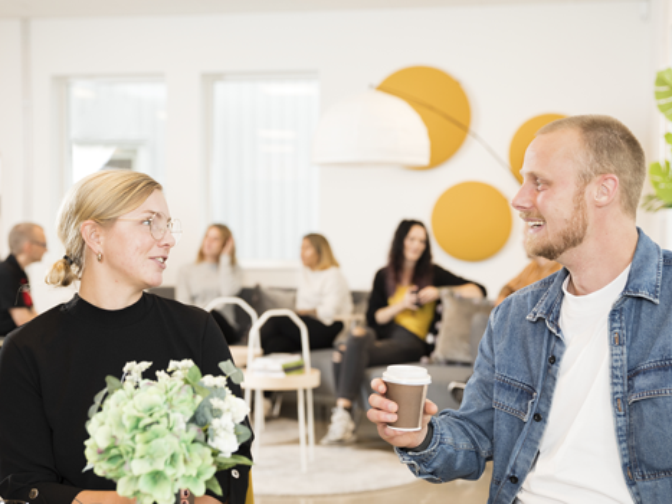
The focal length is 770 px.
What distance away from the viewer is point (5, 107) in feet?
21.8

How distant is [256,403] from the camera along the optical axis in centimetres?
451

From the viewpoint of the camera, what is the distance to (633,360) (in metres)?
1.41

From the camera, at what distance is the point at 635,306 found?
1.44 meters

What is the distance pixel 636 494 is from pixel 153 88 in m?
6.08

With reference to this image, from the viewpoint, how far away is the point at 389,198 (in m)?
6.27

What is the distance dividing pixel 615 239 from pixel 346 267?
486 cm

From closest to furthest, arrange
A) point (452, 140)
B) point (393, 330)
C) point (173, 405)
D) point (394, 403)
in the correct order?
point (173, 405), point (394, 403), point (393, 330), point (452, 140)

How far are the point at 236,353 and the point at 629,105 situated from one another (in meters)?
3.60

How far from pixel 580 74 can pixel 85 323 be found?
524cm

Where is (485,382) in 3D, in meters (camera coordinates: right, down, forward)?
(0.32, 0.28, 1.64)

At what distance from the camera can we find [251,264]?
6.65 metres

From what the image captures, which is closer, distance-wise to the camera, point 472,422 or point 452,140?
point 472,422

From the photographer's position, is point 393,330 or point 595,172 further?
point 393,330

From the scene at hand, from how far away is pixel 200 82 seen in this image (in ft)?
21.4

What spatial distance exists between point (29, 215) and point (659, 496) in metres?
6.28

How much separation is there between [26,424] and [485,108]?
518cm

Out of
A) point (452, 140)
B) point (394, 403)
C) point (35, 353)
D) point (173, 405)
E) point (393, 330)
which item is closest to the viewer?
point (173, 405)

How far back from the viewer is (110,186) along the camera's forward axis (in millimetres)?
1677

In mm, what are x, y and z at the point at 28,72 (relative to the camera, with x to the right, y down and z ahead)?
(-2694, -1567, 6646)

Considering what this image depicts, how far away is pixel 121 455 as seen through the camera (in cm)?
103

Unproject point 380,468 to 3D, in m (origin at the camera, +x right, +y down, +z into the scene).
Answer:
(0.24, 1.16, 4.12)
